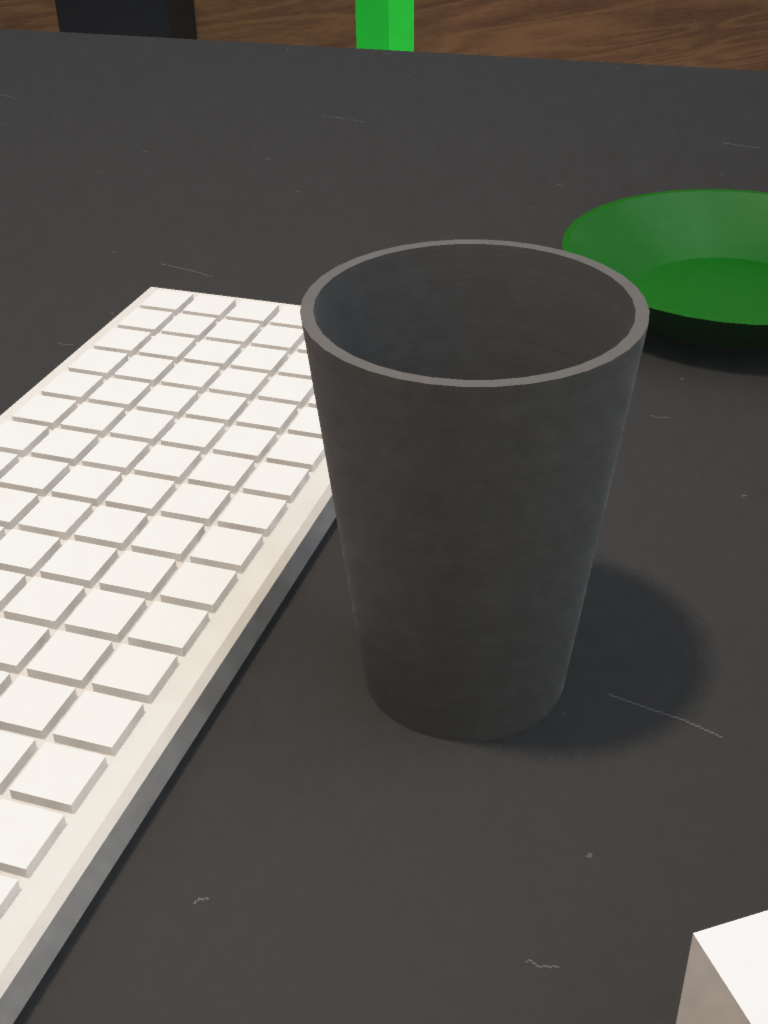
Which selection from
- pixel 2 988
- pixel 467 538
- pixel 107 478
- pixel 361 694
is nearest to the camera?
pixel 2 988

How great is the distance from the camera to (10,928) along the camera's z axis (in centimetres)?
25.7

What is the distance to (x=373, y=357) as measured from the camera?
1.032 ft

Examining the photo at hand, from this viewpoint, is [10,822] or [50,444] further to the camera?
[50,444]

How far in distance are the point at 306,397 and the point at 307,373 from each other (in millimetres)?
15

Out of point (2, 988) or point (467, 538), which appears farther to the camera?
point (467, 538)

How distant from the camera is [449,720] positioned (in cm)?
31.4

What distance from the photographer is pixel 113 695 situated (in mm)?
315

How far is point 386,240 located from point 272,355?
0.530 ft

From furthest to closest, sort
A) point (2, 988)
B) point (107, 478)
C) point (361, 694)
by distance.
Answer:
point (107, 478) > point (361, 694) > point (2, 988)

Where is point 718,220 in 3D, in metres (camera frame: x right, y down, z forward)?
(0.155, -0.135, 0.575)

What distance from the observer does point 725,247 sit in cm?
57.0

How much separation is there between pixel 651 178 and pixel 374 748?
0.45 meters

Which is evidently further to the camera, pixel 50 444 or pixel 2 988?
pixel 50 444

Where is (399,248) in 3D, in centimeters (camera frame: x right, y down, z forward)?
(0.4, -6.5, 30.9)

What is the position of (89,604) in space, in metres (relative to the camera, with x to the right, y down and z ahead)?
(-0.081, 0.025, 0.341)

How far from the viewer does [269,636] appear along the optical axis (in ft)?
1.17

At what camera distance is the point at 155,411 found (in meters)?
0.43

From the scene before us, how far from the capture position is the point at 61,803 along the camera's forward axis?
281 mm

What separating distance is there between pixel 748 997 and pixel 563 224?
18.63 inches

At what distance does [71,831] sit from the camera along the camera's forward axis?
278mm

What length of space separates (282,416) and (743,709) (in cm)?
18.4

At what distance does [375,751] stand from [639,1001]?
3.58 inches
